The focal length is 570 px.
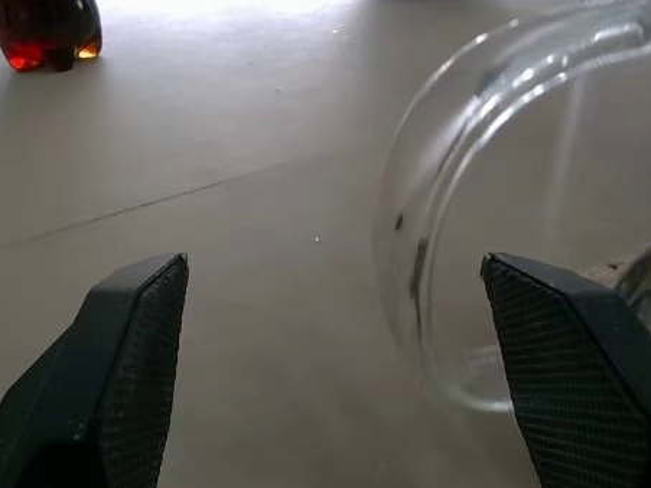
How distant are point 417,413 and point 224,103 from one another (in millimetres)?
194

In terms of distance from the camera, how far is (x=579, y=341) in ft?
0.239

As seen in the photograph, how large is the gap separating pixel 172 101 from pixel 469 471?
22.6 centimetres

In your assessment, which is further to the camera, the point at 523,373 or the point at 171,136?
the point at 171,136

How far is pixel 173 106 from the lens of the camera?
10.81 inches

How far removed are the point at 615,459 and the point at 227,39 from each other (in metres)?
0.347

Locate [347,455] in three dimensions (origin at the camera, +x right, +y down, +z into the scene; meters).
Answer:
(0.004, 0.043, 0.117)

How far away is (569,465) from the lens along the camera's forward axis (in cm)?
7.4

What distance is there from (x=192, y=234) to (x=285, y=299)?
0.046m

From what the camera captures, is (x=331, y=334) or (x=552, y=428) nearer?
(x=552, y=428)

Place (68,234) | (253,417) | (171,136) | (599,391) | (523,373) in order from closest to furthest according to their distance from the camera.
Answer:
(599,391), (523,373), (253,417), (68,234), (171,136)

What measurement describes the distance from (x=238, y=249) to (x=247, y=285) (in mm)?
19

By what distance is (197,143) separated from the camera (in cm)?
23.7

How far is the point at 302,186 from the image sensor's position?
204mm

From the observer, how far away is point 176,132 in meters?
0.248

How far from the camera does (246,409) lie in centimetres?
12.5

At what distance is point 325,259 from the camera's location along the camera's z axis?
17.0cm

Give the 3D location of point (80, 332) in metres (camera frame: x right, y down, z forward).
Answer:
(-0.030, 0.011, 0.068)

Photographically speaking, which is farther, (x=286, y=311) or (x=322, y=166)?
(x=322, y=166)

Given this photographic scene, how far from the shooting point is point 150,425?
2.89 inches

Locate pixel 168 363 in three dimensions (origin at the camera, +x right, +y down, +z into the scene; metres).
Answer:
(-0.025, 0.019, 0.088)

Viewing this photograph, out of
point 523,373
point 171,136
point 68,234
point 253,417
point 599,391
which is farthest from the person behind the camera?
point 171,136

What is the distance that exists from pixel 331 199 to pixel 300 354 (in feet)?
0.237
